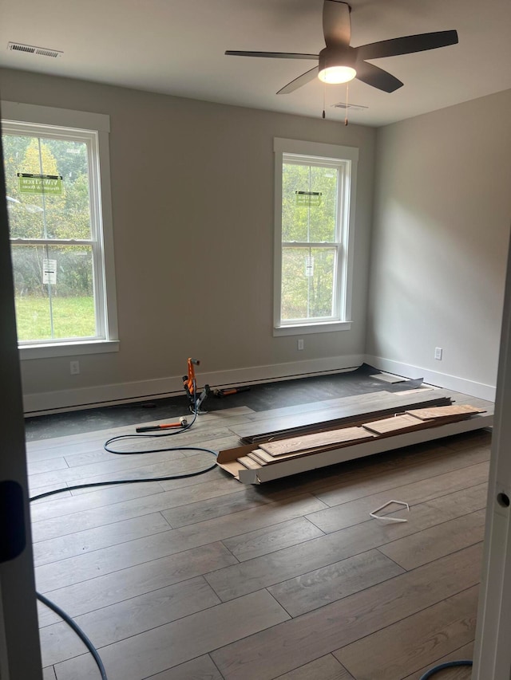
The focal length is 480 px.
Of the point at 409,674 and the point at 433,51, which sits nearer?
the point at 409,674

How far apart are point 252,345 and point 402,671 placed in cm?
383

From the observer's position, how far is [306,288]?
5609mm

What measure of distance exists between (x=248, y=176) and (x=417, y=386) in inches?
111

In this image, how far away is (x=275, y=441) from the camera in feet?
10.4

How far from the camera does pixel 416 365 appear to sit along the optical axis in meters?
5.42

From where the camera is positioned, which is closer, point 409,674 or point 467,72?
point 409,674

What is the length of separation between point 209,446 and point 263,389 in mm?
1648

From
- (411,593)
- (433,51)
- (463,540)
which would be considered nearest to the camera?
(411,593)

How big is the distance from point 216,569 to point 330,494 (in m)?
0.94

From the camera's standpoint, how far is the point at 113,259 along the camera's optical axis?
14.5 feet

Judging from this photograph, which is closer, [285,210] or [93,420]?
[93,420]

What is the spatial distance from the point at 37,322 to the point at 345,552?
3.27 meters

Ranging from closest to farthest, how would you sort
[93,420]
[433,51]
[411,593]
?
[411,593] → [433,51] → [93,420]

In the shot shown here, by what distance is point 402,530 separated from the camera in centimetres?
246

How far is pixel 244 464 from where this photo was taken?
296cm

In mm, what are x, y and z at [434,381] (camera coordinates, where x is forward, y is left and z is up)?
(5191, -1937, -449)

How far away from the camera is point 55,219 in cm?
420

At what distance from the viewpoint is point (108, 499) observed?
2752mm

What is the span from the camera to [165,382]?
4812 mm

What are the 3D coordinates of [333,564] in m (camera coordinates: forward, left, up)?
(2.19, -0.36, -1.02)

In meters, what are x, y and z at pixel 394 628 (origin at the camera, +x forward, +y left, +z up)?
(1.81, -0.52, -1.09)

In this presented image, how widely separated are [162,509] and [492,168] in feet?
13.4
